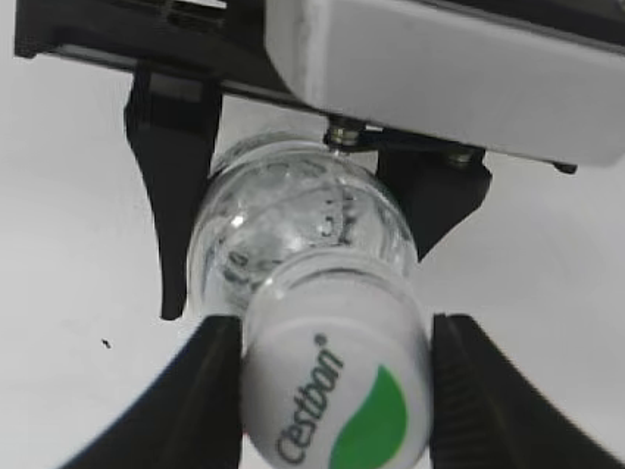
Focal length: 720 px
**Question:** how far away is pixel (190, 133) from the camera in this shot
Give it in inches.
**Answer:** 7.3 inches.

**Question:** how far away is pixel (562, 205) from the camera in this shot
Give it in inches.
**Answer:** 11.5 inches.

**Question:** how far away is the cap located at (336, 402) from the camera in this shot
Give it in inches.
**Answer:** 4.3 inches.

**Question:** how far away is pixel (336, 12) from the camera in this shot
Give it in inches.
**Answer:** 4.3 inches.

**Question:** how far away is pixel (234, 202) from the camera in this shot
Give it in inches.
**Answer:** 7.0 inches.

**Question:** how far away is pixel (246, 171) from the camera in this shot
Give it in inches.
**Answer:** 7.2 inches.

